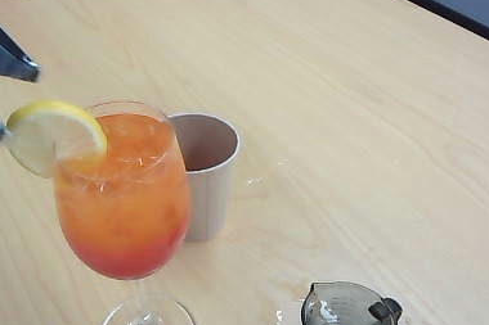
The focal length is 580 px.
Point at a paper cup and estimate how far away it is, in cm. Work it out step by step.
Position in the image: (209, 139)
Opposite edges: (202, 114), (218, 231)
Size in the image = √((218 - 202)² + (231 - 114)²) = 118 px
Real size ≈ 10.3 cm
Depth = focal length · real size / size in the image = 580 · 10.3 / 118 = 50.6 cm
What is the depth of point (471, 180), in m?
0.54
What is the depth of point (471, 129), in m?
0.59
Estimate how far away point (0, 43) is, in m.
0.29
